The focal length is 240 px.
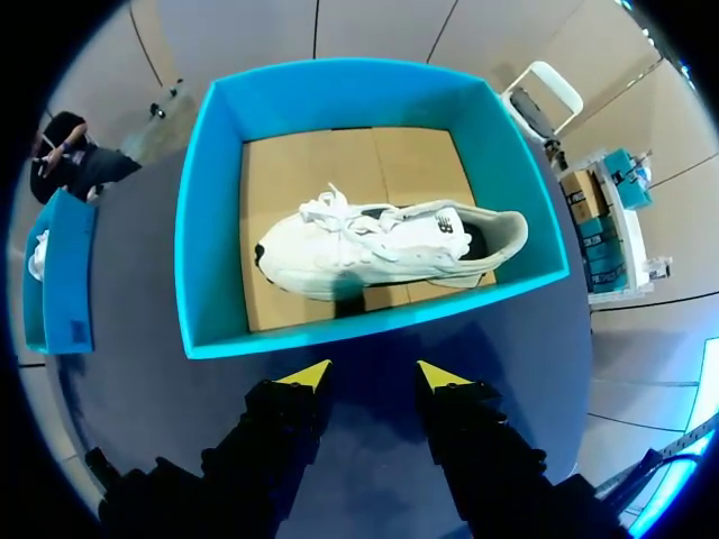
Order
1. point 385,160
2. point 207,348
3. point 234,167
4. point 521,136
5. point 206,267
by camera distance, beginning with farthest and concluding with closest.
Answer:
point 385,160 → point 234,167 → point 521,136 → point 206,267 → point 207,348

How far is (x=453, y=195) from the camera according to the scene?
34.0 cm

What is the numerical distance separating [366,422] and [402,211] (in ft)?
0.868

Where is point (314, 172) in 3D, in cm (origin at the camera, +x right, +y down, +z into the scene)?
(-8.6, -14.6, 30.3)

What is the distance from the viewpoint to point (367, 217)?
0.714 ft

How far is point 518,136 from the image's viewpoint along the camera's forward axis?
0.724 feet

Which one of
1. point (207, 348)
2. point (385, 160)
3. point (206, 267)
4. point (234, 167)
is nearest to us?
point (207, 348)

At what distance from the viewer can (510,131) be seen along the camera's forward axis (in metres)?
0.230

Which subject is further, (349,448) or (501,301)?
(501,301)

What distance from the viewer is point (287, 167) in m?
0.296

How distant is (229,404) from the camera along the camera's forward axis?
0.788 ft

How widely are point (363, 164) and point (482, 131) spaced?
190 mm

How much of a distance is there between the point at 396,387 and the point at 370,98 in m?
0.400

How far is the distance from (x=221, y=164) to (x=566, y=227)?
0.648 meters

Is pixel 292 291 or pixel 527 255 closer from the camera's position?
pixel 292 291

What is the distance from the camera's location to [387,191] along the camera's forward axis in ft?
1.048

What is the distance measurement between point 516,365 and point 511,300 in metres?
0.112

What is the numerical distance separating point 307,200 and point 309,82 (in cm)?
16.3

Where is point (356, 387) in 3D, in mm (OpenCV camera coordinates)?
(-24, 143, 277)

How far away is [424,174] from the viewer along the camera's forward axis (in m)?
0.336

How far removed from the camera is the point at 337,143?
316 millimetres

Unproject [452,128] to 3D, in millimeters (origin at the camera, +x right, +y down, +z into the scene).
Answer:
(137, -264, 348)

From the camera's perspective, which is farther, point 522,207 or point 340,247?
point 522,207
